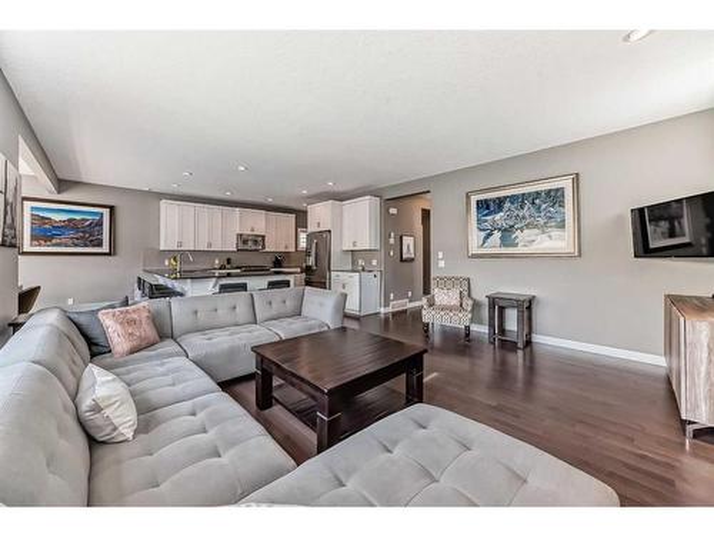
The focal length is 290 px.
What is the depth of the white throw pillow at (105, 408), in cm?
123.4
